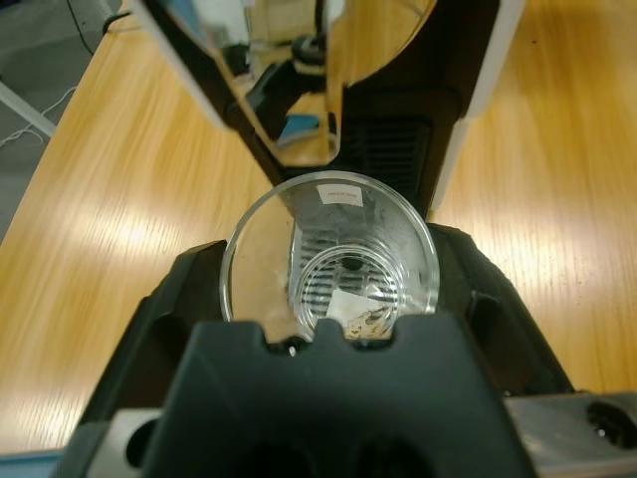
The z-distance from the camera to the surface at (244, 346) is 2 inches.
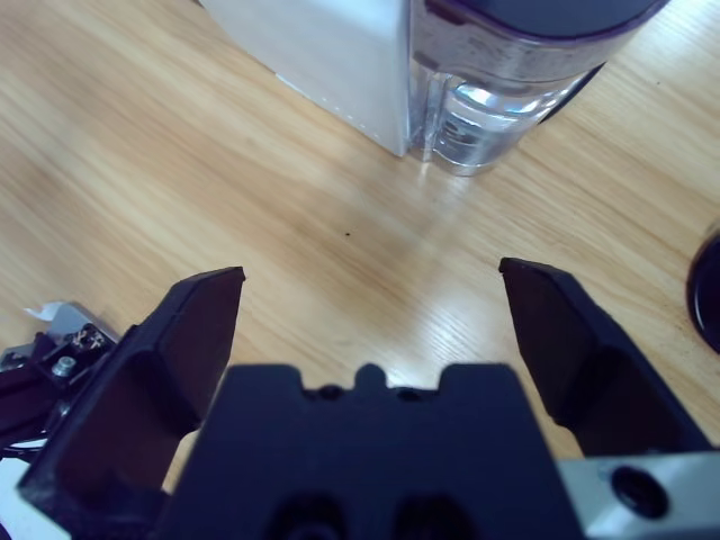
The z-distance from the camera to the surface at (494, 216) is 10 inches.
